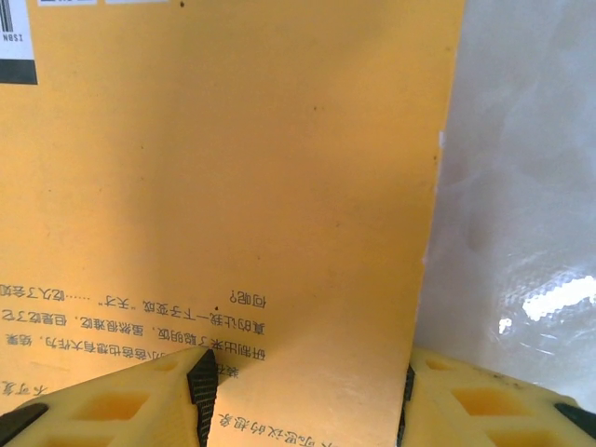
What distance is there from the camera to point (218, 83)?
0.072 metres

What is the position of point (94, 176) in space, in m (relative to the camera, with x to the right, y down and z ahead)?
(-0.048, -0.012, 0.085)

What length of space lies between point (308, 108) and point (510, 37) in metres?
0.043

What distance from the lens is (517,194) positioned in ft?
0.260

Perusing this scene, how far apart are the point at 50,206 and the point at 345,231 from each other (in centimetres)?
7.3

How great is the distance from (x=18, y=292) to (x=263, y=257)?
0.072m

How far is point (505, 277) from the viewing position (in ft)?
0.276

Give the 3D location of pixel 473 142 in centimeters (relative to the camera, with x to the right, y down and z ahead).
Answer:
(3.8, -1.8, 7.9)

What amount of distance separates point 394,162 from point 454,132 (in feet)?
0.070

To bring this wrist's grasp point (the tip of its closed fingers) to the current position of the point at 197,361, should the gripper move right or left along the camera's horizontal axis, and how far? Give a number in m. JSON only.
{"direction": "left", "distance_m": 0.023}

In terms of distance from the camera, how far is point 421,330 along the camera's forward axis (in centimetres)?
9.2

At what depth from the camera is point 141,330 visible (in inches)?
3.66

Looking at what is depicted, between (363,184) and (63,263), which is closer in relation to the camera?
(363,184)

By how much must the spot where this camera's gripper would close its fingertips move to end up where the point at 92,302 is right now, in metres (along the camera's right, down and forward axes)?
(-0.054, -0.016, 0.001)

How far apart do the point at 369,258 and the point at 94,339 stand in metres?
0.076

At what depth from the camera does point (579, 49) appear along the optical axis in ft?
0.230

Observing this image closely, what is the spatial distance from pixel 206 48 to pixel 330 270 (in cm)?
5.1

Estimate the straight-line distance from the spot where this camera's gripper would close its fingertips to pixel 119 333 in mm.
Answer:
48

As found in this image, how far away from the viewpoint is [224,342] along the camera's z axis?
0.288 feet

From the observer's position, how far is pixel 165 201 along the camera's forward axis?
82 mm

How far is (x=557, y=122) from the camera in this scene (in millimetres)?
74

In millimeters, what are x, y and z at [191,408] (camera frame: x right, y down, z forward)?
(-23, 39, 78)
